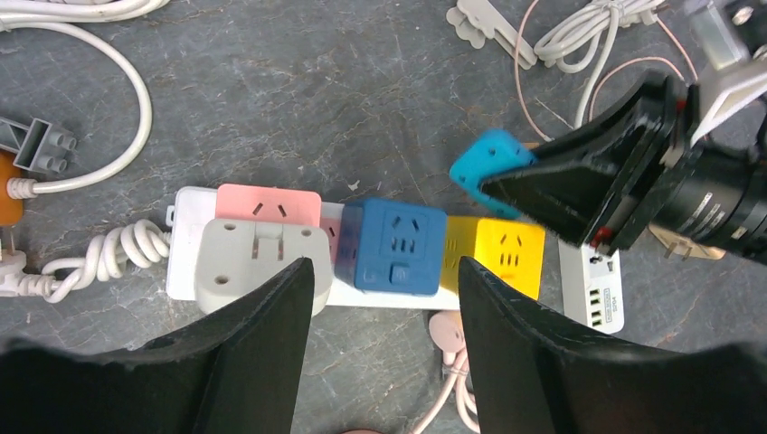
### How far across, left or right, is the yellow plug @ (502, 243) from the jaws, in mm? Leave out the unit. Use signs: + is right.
83

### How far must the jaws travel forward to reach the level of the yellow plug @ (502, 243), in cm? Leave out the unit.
8.3

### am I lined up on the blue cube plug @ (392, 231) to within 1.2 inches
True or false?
False.

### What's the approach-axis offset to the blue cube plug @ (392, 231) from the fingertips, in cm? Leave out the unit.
7.3

